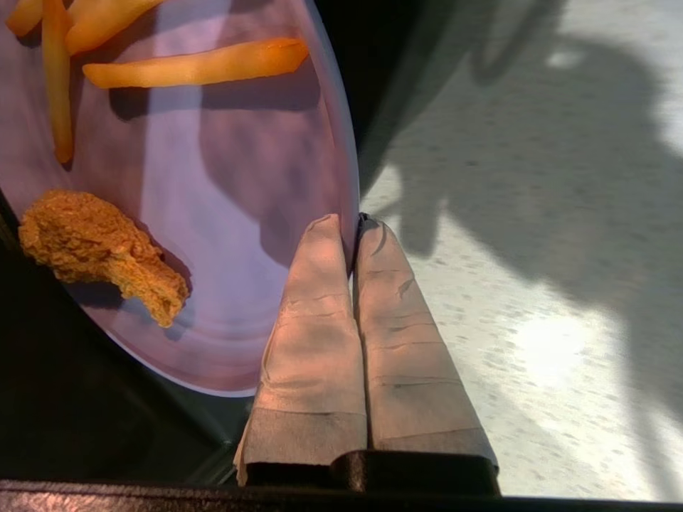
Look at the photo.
Q1. Depth estimate for the plate at (243, 171), please.
A1. 0.179 m

Q2. Give the pixel coordinates of a fried chunk.
A2. (94, 246)

Q3. What's the z-distance of point (268, 218) from the camera?
A3. 0.179 m

Q4. Point (585, 234) or point (139, 37): which one is nearer the camera?
A4. Point (139, 37)

